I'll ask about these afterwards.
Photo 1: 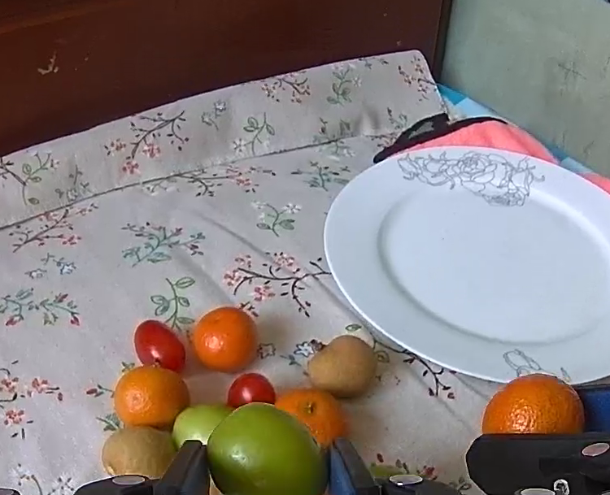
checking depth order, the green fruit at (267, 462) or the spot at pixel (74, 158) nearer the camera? The green fruit at (267, 462).
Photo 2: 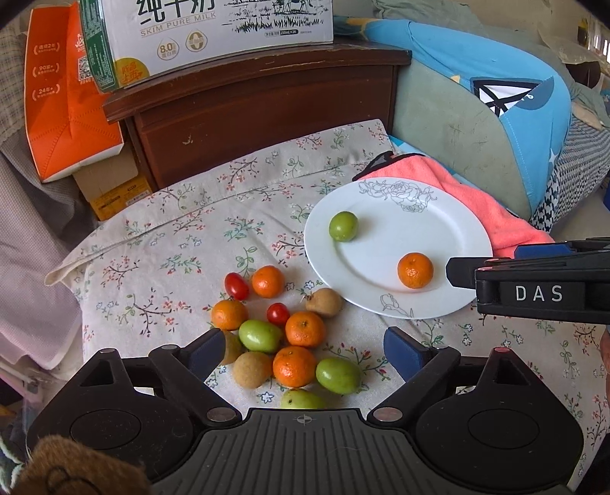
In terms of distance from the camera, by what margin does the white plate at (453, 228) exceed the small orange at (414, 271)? 6.0 cm.
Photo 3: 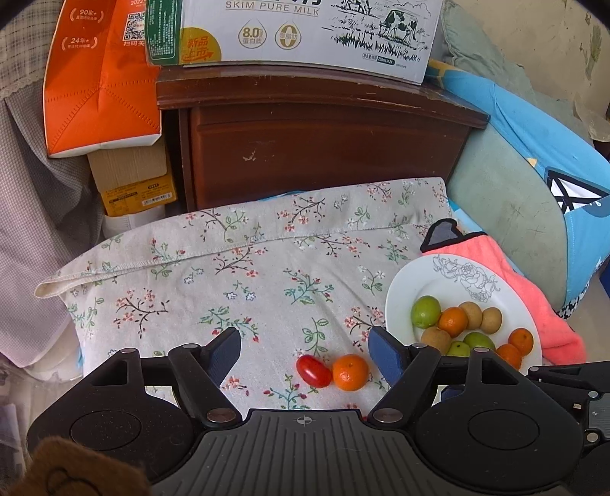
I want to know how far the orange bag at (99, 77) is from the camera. 22.5 cm.
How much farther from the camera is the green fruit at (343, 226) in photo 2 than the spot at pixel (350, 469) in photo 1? 15.9 cm.
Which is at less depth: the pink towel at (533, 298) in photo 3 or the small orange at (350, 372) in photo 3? The small orange.
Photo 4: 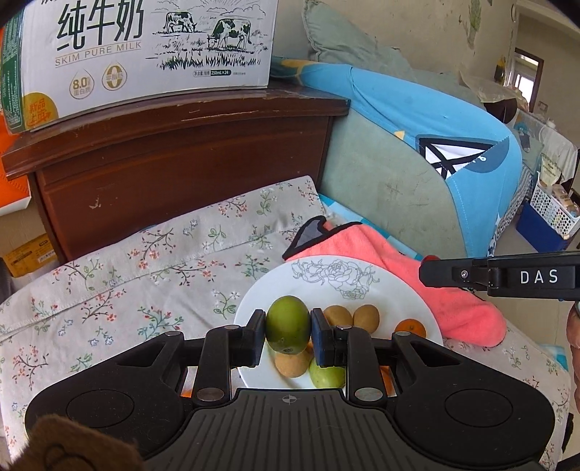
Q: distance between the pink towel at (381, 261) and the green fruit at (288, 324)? 20.4 cm.
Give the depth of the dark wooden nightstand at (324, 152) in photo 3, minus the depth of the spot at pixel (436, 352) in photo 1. 5.4 cm.
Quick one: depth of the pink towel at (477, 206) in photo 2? 30.3 cm.
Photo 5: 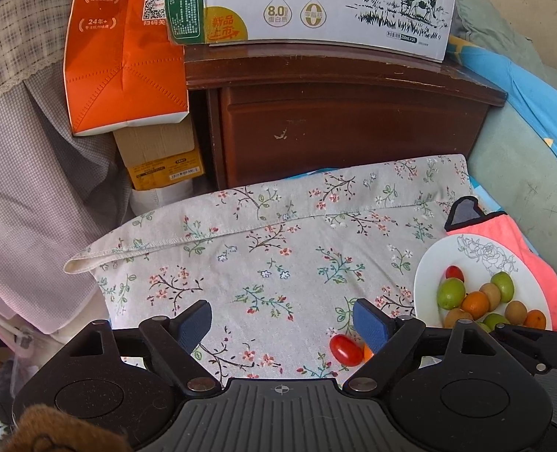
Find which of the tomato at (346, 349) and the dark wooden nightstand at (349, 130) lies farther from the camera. The dark wooden nightstand.
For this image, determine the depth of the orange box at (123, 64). 26.3 cm.
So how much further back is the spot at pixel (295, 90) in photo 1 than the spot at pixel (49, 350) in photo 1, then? 18.5 cm.
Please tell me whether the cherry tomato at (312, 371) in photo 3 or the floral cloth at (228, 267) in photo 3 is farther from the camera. The floral cloth.
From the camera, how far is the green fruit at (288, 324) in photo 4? 14.2 cm.
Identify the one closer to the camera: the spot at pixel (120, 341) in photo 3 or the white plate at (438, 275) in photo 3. The spot at pixel (120, 341) in photo 3.
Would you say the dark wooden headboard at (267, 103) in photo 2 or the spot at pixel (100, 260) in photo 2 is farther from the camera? The dark wooden headboard at (267, 103) in photo 2.
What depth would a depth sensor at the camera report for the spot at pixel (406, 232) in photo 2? 29.7 cm.
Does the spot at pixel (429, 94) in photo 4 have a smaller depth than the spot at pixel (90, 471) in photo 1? No.
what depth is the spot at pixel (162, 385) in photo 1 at 23.1 cm.
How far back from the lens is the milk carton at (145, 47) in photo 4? 21.3 cm.
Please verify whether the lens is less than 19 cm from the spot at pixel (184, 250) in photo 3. No.
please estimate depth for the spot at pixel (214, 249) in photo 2 30.2 cm.
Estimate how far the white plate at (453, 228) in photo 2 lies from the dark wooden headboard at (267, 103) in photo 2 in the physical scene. 30.1 cm.
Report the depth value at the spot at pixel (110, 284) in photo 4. 25.4 cm.
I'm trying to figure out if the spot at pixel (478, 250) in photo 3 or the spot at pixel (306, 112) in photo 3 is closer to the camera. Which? The spot at pixel (306, 112) in photo 3.
